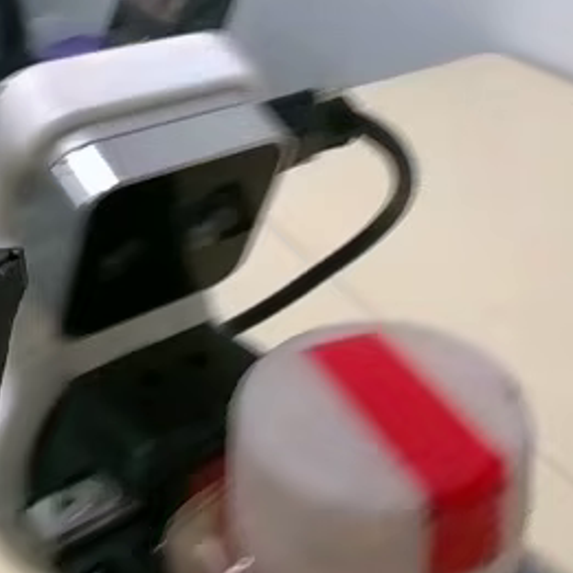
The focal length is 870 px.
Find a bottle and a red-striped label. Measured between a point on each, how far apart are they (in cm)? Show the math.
Bottle: at (356, 554), depth ~ 9.6 cm
Red-striped label: at (459, 468), depth ~ 9.8 cm
Difference in the image plane ~ 1.5 cm
Depth difference = 9.8 - 9.6 = 0.2 cm
Straight-line distance = sqrt(difference in the image plane**2 + depth difference**2) = sqrt(1.5**2 + 0.2**2) = 1.5 cm
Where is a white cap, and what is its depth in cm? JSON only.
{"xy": [380, 446], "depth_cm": 10.0}
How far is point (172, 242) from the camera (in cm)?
15.5
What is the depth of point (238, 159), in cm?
14.5
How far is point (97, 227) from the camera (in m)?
0.138
